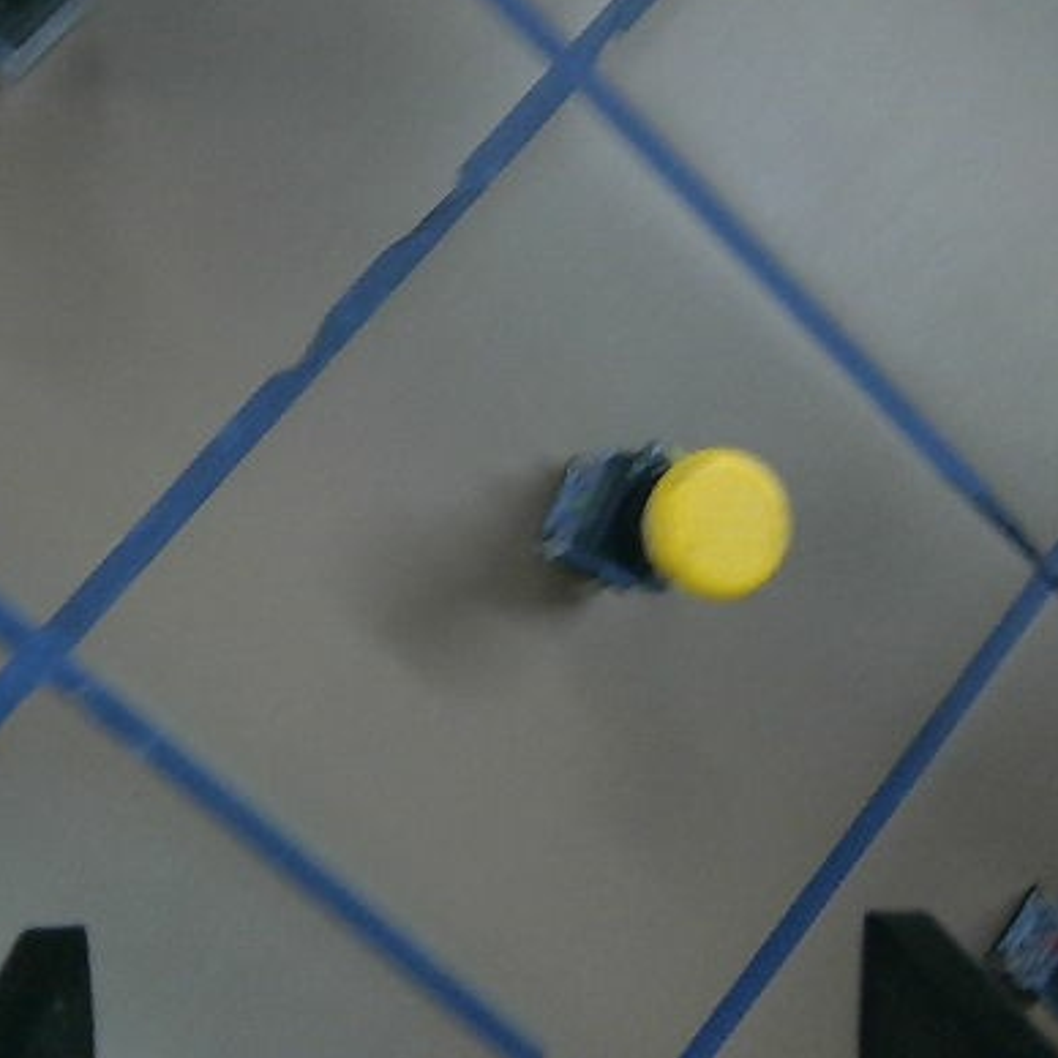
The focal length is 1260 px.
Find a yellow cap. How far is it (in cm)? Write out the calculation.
Pixel: (715, 519)
Edge pixels: (642, 523), (789, 523)
Size in pixels = 789 - 642 = 147 px
Real size ≈ 3.6 cm
Depth = focal length × real size / size in pixels = 1260 × 3.6 / 147 = 30.9 cm
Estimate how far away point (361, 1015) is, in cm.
36.2
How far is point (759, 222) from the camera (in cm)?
40.3
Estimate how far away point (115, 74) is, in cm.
34.9
